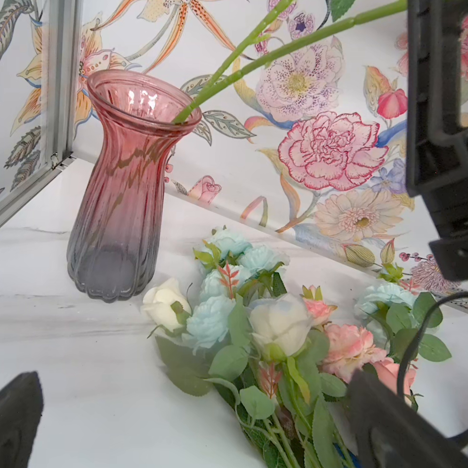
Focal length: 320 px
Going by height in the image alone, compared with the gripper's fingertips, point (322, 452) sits lower.
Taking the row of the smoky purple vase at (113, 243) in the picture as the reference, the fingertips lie below it.
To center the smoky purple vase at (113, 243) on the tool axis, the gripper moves 0.083 m to the left and 0.084 m down.
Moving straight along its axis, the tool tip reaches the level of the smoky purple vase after 0.212 m.
